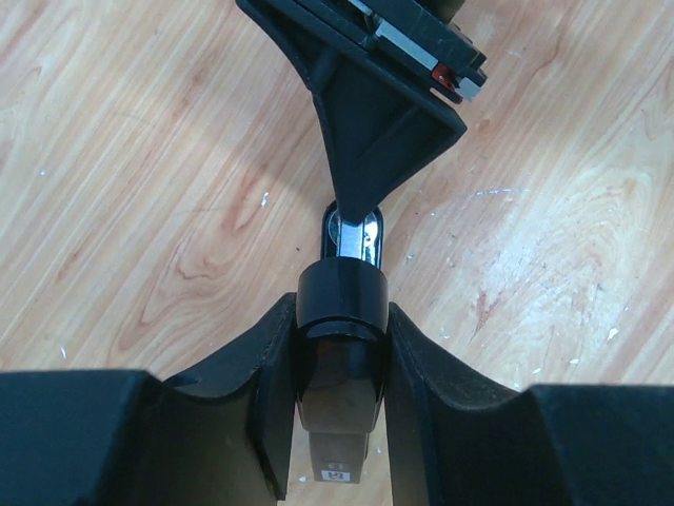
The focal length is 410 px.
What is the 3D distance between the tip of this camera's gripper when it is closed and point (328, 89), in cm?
8.8

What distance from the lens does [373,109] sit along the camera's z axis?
0.17 metres

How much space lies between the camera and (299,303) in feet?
0.42

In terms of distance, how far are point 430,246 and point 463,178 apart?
0.05 m

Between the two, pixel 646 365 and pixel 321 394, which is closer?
pixel 321 394

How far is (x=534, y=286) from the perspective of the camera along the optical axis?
23.6 centimetres

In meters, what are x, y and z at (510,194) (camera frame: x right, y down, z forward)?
(0.099, -0.037, 0.245)

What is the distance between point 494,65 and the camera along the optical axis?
0.26m

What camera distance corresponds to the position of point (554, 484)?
34 mm

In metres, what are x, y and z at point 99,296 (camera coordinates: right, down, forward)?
(-0.161, 0.026, 0.269)

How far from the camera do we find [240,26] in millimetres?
282

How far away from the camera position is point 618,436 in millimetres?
31

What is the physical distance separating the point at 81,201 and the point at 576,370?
0.33 metres

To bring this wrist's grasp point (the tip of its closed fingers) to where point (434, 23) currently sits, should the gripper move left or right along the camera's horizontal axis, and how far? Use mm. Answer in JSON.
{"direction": "right", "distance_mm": 33}

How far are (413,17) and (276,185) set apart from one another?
5.66 inches

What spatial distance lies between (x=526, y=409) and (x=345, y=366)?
0.272ft

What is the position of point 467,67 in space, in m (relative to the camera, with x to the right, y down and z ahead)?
(0.047, -0.072, 0.155)

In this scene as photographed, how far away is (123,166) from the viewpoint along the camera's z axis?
10.99 inches

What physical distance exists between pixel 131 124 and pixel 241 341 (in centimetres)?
24.6

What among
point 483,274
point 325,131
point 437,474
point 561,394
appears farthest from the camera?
point 483,274

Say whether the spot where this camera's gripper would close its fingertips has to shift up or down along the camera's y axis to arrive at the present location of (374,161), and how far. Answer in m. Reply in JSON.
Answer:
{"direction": "up", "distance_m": 0.063}

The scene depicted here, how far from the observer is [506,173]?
0.25 metres

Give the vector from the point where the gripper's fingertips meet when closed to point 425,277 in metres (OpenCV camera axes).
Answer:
(0.050, -0.006, 0.095)

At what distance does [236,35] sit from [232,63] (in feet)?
0.07

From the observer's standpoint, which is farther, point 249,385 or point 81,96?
point 81,96

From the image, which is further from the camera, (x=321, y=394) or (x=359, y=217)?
(x=359, y=217)

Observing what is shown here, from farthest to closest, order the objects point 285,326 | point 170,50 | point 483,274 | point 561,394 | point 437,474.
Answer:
point 170,50 → point 483,274 → point 285,326 → point 437,474 → point 561,394
